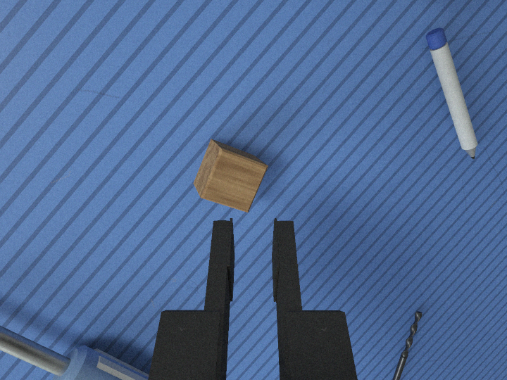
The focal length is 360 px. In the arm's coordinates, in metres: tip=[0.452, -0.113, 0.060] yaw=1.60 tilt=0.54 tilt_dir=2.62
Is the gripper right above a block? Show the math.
Block: pixel (229, 176)
Spot straight below the gripper: (226, 199)
Offset right in the image ~ 0.002 m
Offset up in the image ~ 0.010 m
Image right, in the arm's axes = (cos(yaw), sin(yaw)) = (cos(1.60), sin(1.60)) = (-0.029, 1.000)
Image up, in the arm's axes = (-sin(yaw), cos(yaw)) = (-1.000, -0.029)
Move = offset right * image right + offset up * image up = 0.002 * (-0.029, 1.000) + 0.010 * (-1.000, -0.029) = (-0.010, 0.002) m
New position = tip + move = (0.452, -0.113) + (-0.010, 0.002) = (0.442, -0.111) m
Length of the move = sqrt((-0.010)**2 + 0.002**2) = 0.010 m
Lined up (within 0.02 m)? 0.010 < 0.02, so yes
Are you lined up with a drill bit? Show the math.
Drill bit: pixel (408, 346)
Spot straight below the gripper: (226, 199)
Offset right in the image ~ 0.139 m
Offset up in the image ~ -0.139 m
Image right, in the arm's axes = (cos(yaw), sin(yaw)) = (cos(1.60), sin(1.60)) = (-0.029, 1.000)
Image up, in the arm's axes = (-sin(yaw), cos(yaw)) = (-1.000, -0.029)
Move = offset right * image right + offset up * image up = 0.139 * (-0.029, 1.000) + (-0.139) * (-1.000, -0.029) = (0.135, 0.143) m
New position = tip + move = (0.452, -0.113) + (0.135, 0.143) = (0.587, 0.030) m
Length of the move = sqrt(0.135**2 + 0.143**2) = 0.197 m
Lined up (within 0.02 m)? 0.197 >= 0.02, so no
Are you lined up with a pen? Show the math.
Pen: pixel (452, 89)
Spot straight below the gripper: (226, 199)
Offset right in the image ~ 0.134 m
Offset up in the image ~ 0.044 m
Image right, in the arm's axes = (cos(yaw), sin(yaw)) = (cos(1.60), sin(1.60)) = (-0.029, 1.000)
Image up, in the arm's axes = (-sin(yaw), cos(yaw)) = (-1.000, -0.029)
Move = offset right * image right + offset up * image up = 0.134 * (-0.029, 1.000) + 0.044 * (-1.000, -0.029) = (-0.048, 0.133) m
New position = tip + move = (0.452, -0.113) + (-0.048, 0.133) = (0.404, 0.020) m
Length of the move = sqrt((-0.048)**2 + 0.133**2) = 0.141 m
Lined up (within 0.02 m)? 0.141 >= 0.02, so no
